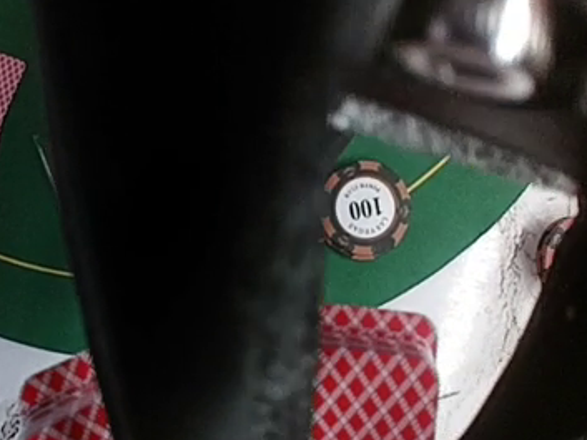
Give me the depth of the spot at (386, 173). 9.3 inches.
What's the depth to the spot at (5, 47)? 9.0 inches.
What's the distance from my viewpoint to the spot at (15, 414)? 9.1 inches.
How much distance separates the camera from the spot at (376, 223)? 9.3 inches.
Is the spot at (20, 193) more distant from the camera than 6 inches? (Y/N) Y.
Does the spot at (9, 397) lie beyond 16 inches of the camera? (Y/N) N.
